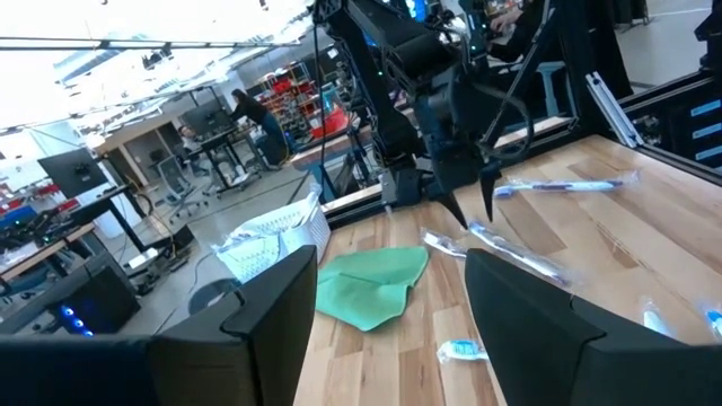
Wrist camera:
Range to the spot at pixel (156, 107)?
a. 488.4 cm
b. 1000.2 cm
a
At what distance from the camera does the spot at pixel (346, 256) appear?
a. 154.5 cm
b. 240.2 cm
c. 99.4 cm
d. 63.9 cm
d
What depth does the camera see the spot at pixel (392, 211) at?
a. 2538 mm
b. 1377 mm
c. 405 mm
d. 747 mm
d
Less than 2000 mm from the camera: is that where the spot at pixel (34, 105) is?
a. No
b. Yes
a
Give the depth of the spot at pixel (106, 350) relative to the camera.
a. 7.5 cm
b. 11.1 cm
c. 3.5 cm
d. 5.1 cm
c
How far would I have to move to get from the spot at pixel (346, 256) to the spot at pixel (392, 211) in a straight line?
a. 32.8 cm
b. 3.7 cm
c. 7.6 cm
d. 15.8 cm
d
